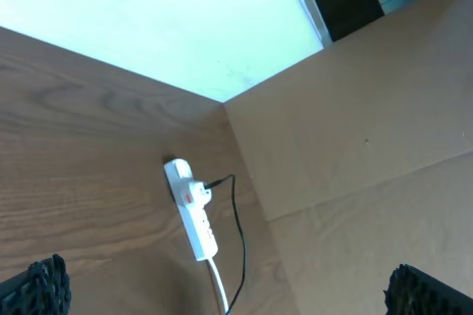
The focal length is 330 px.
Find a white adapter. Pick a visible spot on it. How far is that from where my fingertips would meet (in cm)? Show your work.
Where the fingertips would meet: pixel (225, 282), depth ≈ 9.5 cm
White adapter: pixel (191, 194), depth ≈ 63.0 cm
Forward = object depth − fingertip depth = 63.0 − 9.5 = 53.5 cm
Right of the fingertips ≈ -7.1 cm
Down from the fingertips ≈ 2.1 cm
Total distance = √(forward² + right² + down²) = √(53.5² + (-7.1)² + 2.1²) = 54.0 cm
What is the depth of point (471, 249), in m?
0.787
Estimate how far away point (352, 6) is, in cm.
90.0
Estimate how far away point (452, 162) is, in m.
0.802
